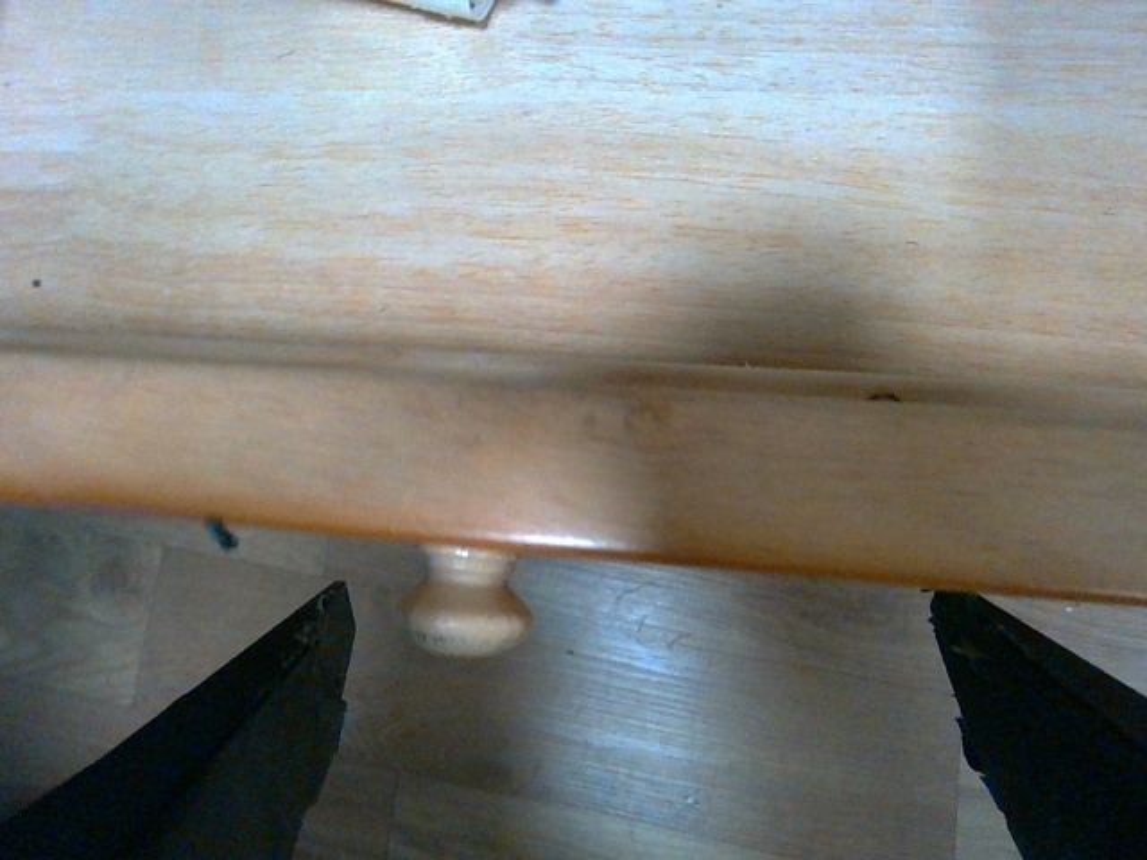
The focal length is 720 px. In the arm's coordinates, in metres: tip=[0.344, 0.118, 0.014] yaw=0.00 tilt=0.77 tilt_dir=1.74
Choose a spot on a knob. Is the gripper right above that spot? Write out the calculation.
Knob: pixel (468, 599)
Going straight down, the gripper lands at: (630, 598)
Error right in the picture ≈ -0.027 m
Error up in the picture ≈ 0.000 m
Picture right, in the arm's axes = (cos(yaw), sin(yaw)) = (cos(0.00), sin(0.00)) = (1.000, 0.000)
Picture up, in the arm's axes = (-sin(yaw), cos(yaw)) = (0.000, 1.000)
Move = error right · picture right + error up · picture up = -0.027 · (1.000, 0.000) + 0.000 · (0.000, 1.000) = (-0.027, 0.000) m
New position = tip + move = (0.344, 0.118) + (-0.027, 0.000) = (0.317, 0.118) m
Distance to move = √((-0.027)² + 0.000²) = 0.027 m
Lined up (within 0.02 m)? 0.027 ≥ 0.02, so no
